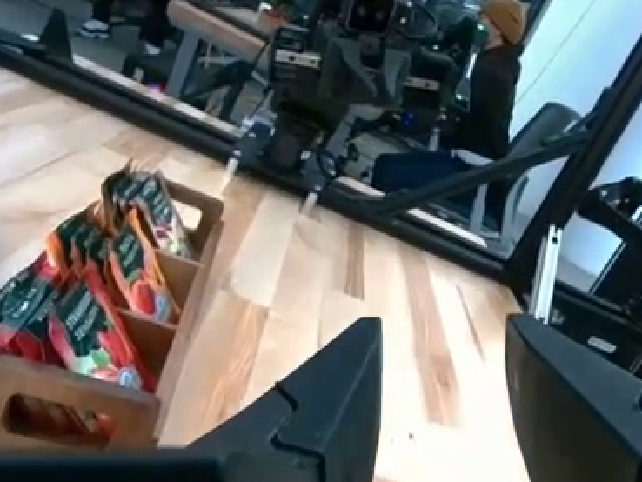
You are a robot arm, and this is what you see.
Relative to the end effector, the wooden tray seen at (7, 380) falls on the left.
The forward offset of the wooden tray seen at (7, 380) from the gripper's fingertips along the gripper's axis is 88 millimeters.
